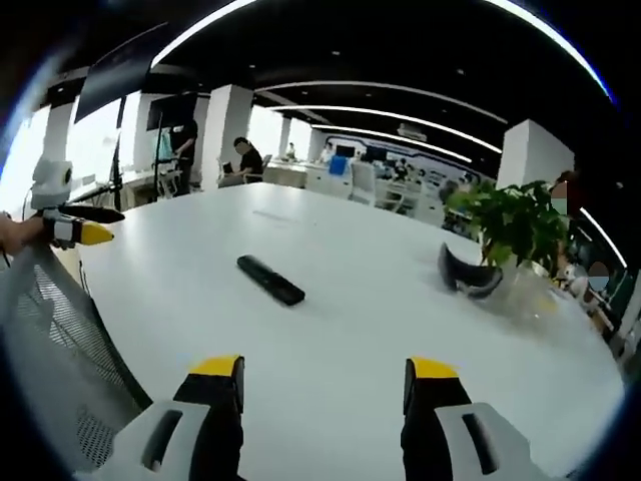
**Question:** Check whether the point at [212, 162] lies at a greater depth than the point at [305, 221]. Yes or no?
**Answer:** Yes

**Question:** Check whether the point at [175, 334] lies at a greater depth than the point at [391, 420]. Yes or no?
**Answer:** Yes

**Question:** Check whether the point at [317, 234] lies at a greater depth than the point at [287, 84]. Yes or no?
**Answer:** No

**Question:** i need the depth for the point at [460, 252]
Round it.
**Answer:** Around 0.69m

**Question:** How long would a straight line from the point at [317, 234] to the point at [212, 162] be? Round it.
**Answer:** Around 4.01m

